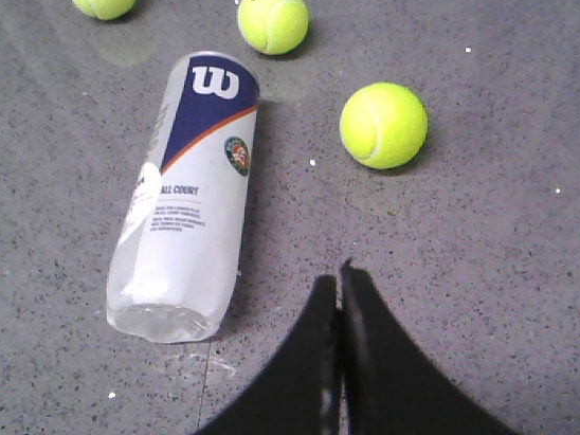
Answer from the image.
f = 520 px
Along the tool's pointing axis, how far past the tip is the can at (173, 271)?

15.4 cm more.

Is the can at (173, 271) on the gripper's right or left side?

left

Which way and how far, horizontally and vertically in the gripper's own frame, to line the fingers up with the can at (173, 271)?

Move 9.3 cm to the left and 8.5 cm down.

